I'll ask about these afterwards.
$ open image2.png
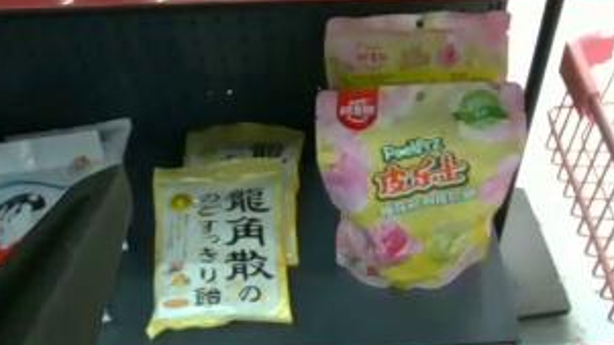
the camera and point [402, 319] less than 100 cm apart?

yes

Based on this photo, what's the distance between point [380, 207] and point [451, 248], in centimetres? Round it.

9 cm

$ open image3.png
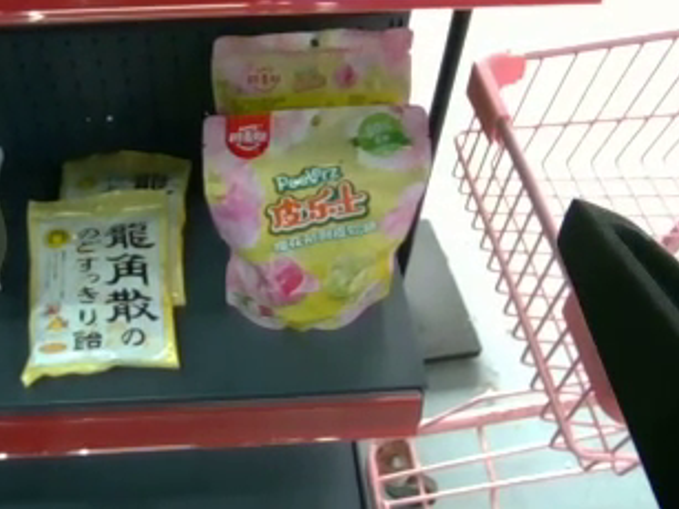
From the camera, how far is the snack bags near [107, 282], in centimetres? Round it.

62 cm

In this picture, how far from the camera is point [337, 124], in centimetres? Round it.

55 cm

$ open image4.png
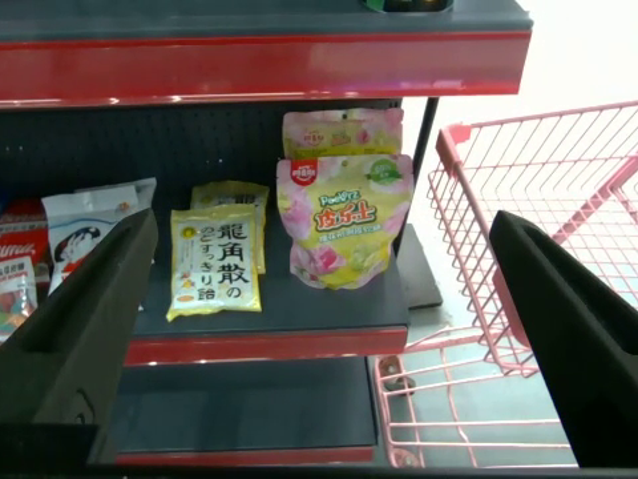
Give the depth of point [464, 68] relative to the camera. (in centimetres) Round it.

29 cm

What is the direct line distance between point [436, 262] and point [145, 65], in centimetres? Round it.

119 cm

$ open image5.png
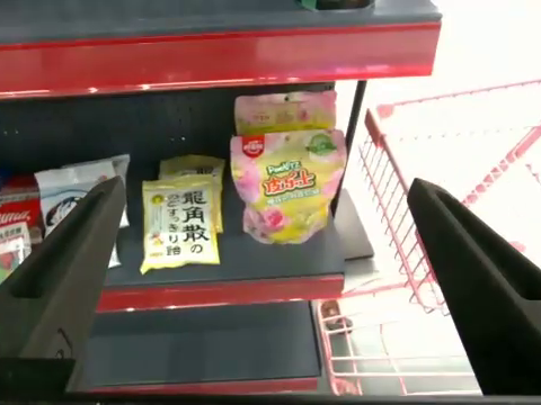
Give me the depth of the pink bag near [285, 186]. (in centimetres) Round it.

56 cm

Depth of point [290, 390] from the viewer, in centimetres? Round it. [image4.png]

94 cm

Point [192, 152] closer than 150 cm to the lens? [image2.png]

yes

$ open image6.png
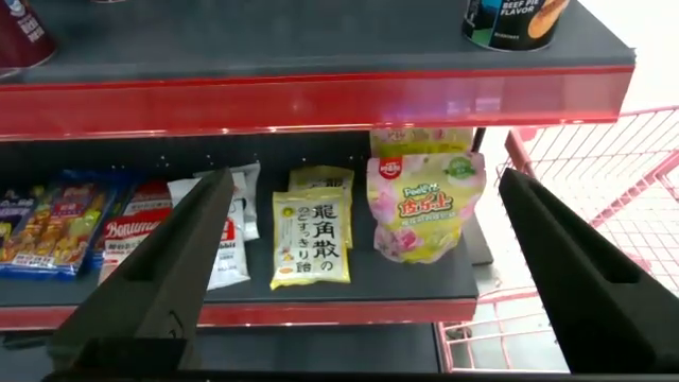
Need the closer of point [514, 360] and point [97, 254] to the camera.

point [97, 254]

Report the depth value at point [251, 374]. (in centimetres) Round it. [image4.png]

96 cm

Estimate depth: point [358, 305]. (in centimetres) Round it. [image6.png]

56 cm

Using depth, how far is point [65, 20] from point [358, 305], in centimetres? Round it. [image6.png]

50 cm

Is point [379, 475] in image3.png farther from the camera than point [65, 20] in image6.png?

yes

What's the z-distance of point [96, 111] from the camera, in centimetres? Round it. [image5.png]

66 cm

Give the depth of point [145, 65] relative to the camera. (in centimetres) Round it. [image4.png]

26 cm

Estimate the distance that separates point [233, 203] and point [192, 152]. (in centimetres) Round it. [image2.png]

9 cm

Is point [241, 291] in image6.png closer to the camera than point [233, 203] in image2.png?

yes

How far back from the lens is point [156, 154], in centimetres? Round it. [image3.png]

72 cm

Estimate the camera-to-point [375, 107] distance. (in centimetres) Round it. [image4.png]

60 cm

